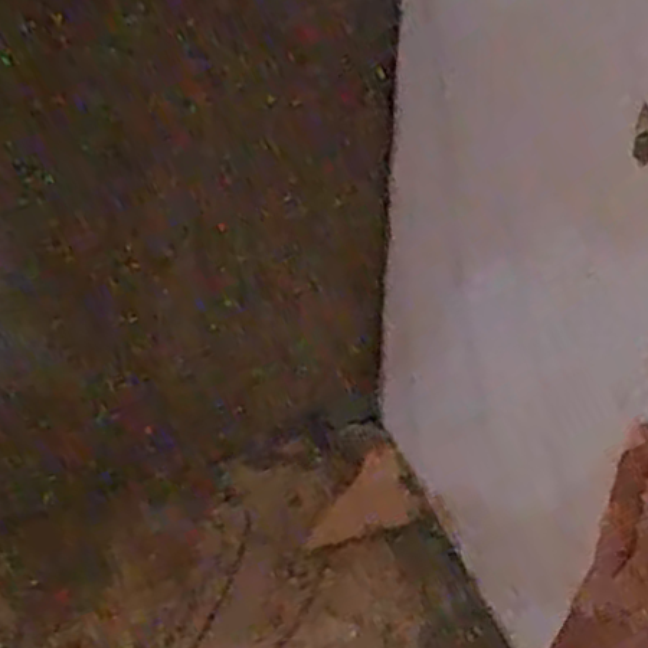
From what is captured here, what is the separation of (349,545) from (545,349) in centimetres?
19.4

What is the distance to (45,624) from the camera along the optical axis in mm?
675

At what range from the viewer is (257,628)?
0.668 m

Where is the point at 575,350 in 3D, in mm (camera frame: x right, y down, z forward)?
(161, 16, 643)

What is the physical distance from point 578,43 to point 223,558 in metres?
0.400

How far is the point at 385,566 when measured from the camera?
693mm

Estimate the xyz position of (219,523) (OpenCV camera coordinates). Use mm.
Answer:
(-72, 138, 707)

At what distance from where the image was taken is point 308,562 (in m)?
0.696

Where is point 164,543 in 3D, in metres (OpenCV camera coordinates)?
(-0.108, 0.150, 0.699)

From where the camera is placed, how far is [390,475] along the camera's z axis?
730mm

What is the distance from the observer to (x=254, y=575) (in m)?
0.692

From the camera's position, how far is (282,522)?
711mm

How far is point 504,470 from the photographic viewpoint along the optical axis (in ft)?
2.324

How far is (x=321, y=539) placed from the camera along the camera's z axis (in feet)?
2.305
